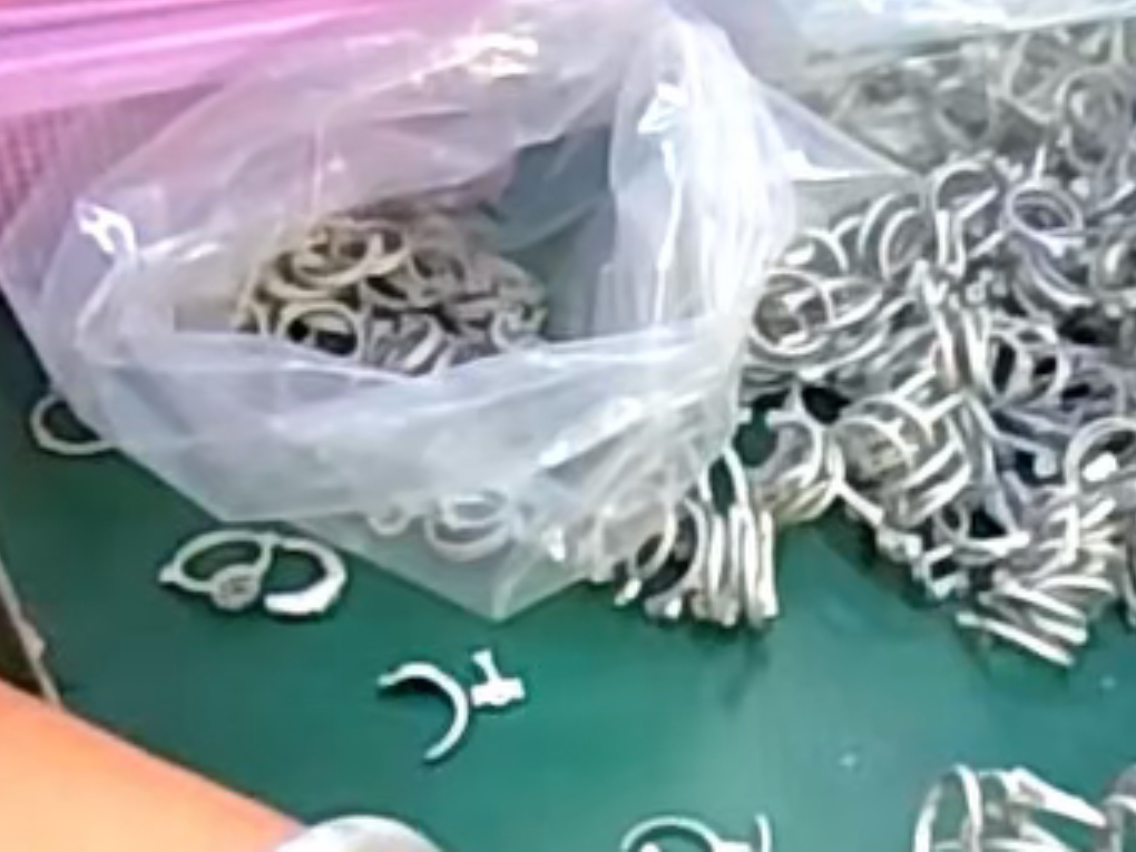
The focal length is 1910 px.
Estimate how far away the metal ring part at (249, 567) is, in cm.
42.3
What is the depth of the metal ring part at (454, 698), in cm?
40.5
